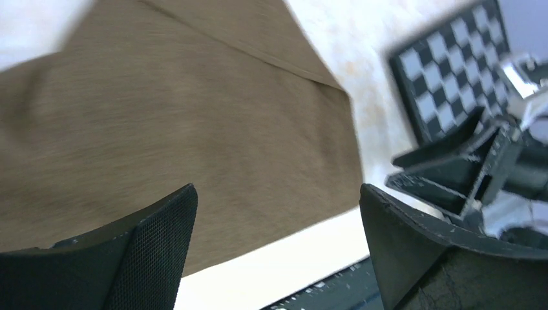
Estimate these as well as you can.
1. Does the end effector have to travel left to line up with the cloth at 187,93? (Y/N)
Y
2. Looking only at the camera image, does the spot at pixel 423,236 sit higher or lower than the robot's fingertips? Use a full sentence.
In the camera image, the spot at pixel 423,236 appears lower than the robot's fingertips.
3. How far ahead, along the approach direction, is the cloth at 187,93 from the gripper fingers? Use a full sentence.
To be level with the cloth at 187,93, the gripper must still advance 0.154 m.
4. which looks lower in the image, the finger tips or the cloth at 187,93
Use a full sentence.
In the image, the finger tips appear lower than the cloth at 187,93.
